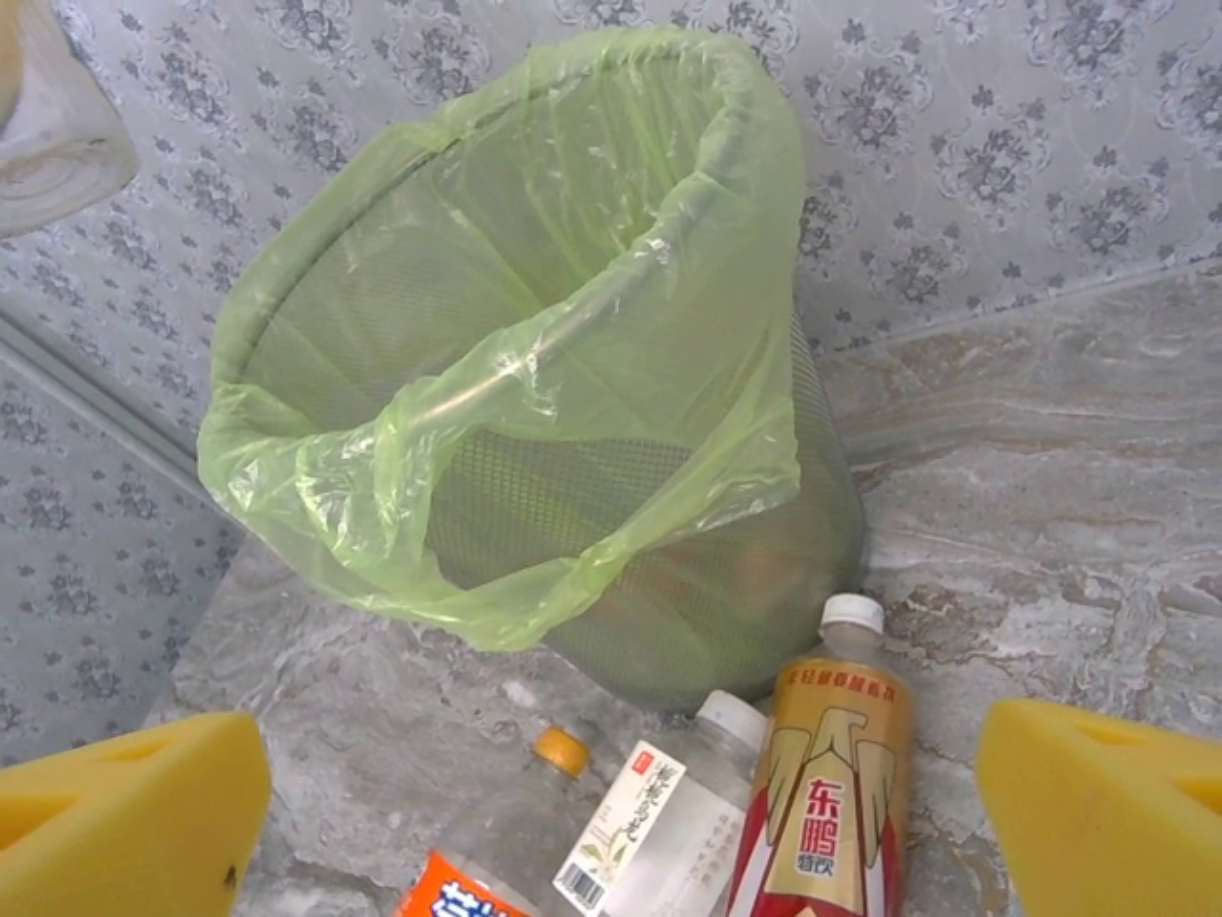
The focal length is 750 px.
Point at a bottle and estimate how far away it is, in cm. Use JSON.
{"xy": [821, 851], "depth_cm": 29.7}
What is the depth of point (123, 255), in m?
0.632
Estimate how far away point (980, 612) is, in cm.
39.2
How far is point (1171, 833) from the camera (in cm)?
6.2
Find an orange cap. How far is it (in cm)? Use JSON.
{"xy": [558, 746], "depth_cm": 41.2}
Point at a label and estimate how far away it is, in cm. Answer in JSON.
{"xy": [447, 883], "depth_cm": 36.1}
